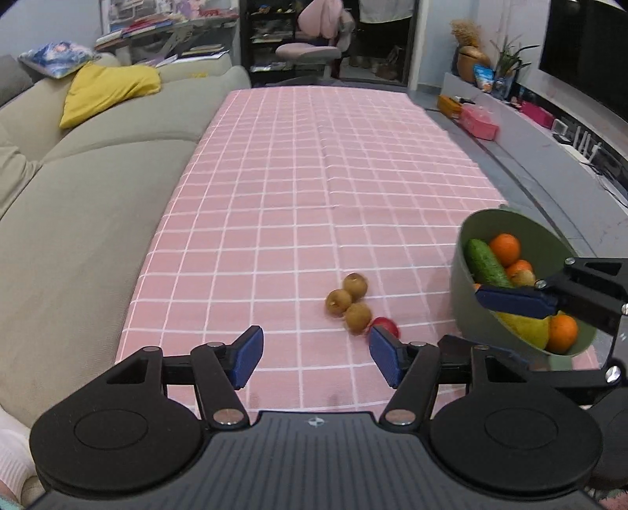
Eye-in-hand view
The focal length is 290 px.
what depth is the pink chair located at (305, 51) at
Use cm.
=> approximately 166.6 cm
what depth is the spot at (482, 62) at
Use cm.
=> approximately 167.2 cm
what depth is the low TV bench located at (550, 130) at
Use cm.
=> approximately 131.4 cm
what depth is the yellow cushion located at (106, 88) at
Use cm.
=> approximately 77.1 cm
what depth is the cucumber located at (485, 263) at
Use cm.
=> approximately 28.4 cm
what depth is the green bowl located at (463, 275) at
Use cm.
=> approximately 23.3 cm
